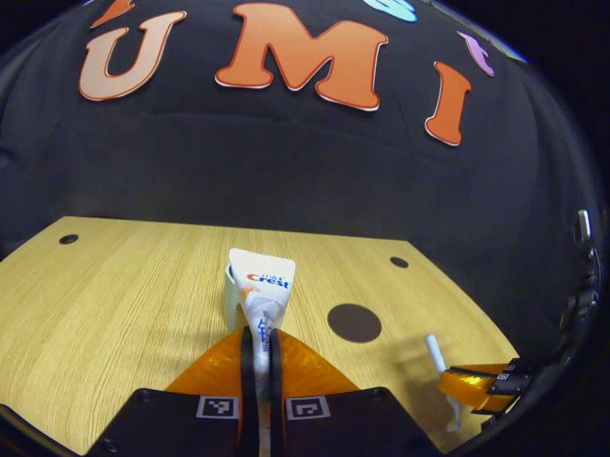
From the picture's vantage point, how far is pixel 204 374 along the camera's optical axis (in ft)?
0.235

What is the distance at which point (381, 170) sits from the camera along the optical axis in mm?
558

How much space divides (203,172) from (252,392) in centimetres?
51.6

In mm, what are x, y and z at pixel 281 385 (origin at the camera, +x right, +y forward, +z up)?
(-6, 69, -68)

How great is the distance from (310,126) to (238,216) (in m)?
0.301

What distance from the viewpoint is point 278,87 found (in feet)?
1.329

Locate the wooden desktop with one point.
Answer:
(117, 301)

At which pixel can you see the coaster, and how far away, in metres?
[353,322], 0.347 metres

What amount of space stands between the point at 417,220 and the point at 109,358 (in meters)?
0.807

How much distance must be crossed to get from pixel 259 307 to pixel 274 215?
463 mm

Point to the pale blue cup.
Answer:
[230,293]

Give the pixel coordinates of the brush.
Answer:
(438, 359)

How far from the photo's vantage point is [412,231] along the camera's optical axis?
692mm

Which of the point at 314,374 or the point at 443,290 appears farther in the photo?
the point at 443,290

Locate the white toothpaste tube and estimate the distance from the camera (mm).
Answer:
(263, 291), 137 mm

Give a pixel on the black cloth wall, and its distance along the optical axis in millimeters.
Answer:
(261, 171), 508 millimeters

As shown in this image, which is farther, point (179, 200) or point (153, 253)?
point (179, 200)

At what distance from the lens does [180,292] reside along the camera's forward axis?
319 millimetres

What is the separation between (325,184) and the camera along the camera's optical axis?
55.5 cm

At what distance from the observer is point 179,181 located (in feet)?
1.565

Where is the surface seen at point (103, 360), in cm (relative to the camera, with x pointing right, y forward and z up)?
(-23.5, 15.3, -18.3)

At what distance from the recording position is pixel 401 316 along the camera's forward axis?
38.2 cm

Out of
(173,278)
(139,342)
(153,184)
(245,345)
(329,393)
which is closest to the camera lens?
(329,393)
